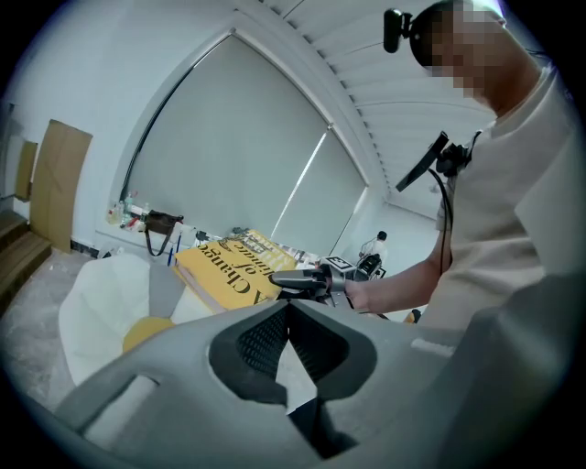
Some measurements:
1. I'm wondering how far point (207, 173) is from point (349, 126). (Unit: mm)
They're about 2150 mm apart.
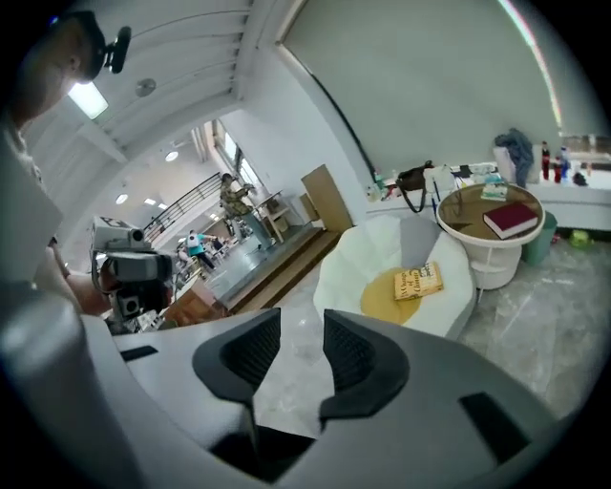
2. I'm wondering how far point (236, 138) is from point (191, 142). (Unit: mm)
They're about 4573 mm apart.
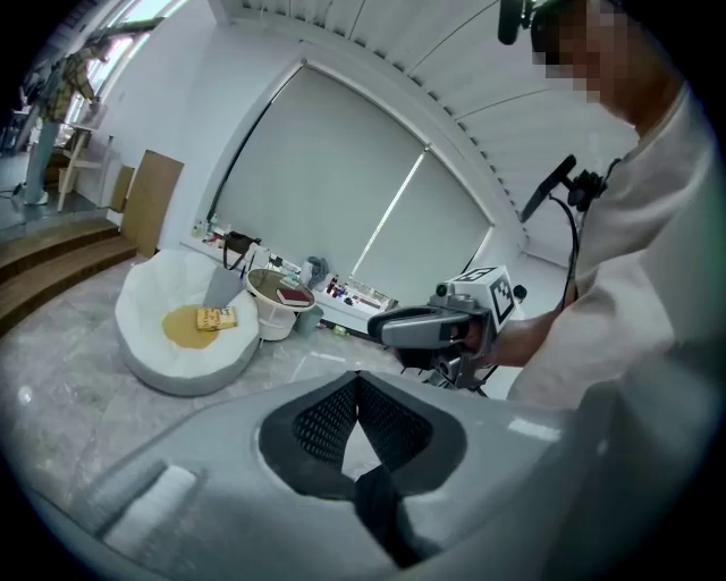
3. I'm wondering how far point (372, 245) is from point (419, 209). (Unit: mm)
They're about 798 mm apart.
